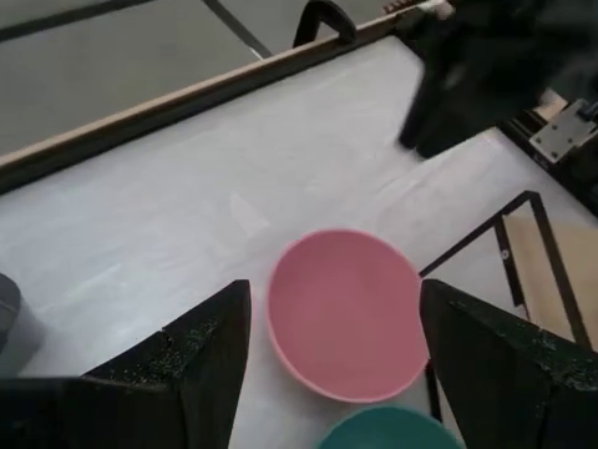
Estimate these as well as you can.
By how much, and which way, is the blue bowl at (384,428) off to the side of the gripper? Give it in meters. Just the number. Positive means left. -0.058
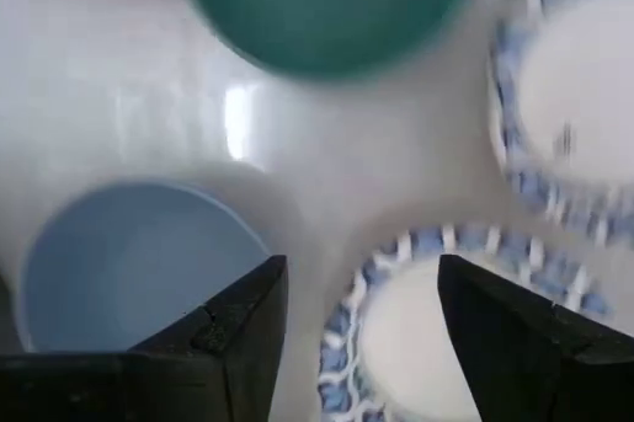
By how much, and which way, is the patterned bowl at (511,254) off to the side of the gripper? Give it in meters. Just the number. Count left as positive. -0.114
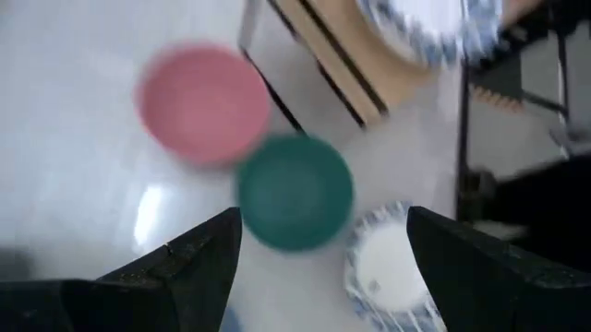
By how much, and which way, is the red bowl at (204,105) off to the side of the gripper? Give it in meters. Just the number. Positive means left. +0.143
